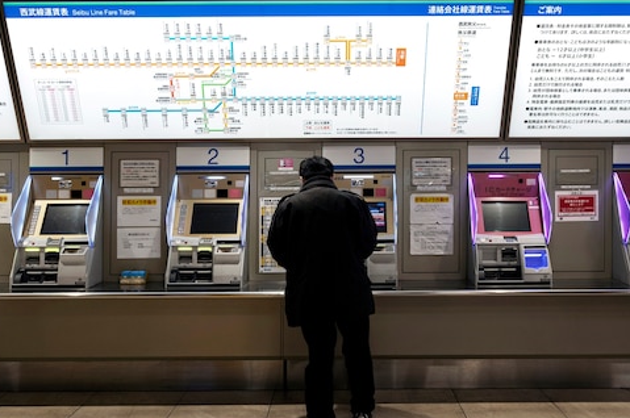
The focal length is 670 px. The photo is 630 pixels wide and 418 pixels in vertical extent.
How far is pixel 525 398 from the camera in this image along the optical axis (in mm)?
4370

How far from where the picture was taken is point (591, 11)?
4542 millimetres

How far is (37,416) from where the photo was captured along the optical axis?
4184mm

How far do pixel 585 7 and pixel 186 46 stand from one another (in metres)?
2.76

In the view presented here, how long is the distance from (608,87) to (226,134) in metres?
2.71

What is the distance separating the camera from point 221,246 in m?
4.50

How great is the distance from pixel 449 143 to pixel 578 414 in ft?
6.50

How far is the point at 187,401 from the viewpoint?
4.40 meters

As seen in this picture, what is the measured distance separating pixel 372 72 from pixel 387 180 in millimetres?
760

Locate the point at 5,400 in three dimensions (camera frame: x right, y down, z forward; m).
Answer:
(-2.01, 1.25, 4.48)

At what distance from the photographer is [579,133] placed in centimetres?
476

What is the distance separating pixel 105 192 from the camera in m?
4.91

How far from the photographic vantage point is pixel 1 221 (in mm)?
4935

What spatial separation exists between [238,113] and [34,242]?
1.61 meters

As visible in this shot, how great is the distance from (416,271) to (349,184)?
80cm

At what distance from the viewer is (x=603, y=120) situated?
4.74 meters

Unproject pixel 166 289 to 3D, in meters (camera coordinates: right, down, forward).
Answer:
(-0.97, 0.53, 4.46)

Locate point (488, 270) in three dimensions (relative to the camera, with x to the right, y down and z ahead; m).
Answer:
(1.15, 0.40, 4.46)
